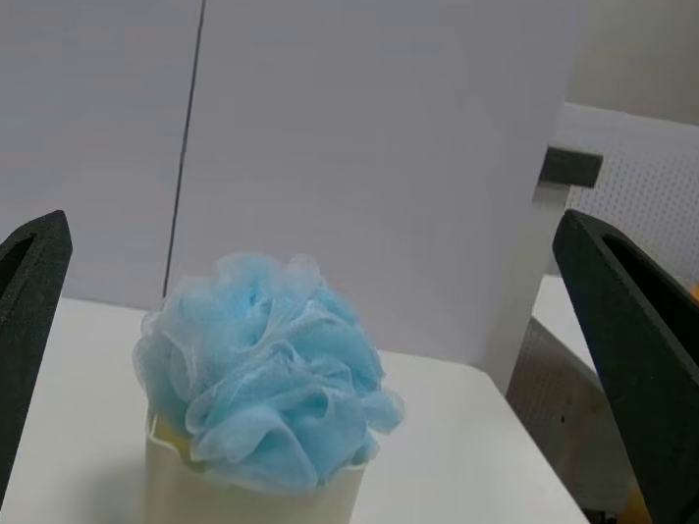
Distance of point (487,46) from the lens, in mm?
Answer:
708
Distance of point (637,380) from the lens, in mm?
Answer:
98
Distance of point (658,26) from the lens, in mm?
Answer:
2857
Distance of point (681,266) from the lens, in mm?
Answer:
1625
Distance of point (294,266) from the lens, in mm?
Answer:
348
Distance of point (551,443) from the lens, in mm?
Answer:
1157
